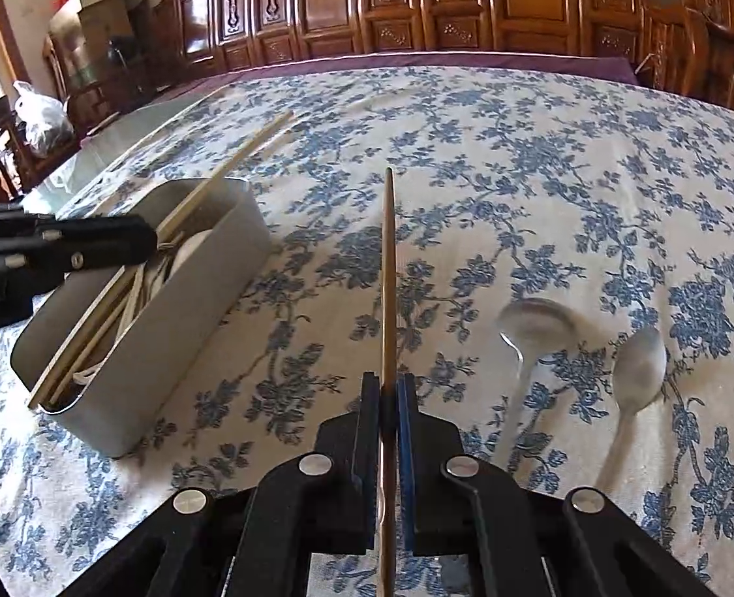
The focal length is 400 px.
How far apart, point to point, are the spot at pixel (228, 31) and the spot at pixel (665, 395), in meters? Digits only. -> 1.837
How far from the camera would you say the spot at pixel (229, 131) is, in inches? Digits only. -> 20.6
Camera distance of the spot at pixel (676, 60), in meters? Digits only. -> 0.491
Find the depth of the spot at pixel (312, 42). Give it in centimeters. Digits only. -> 124.4
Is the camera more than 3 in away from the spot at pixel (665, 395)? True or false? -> true
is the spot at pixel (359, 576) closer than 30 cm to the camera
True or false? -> true
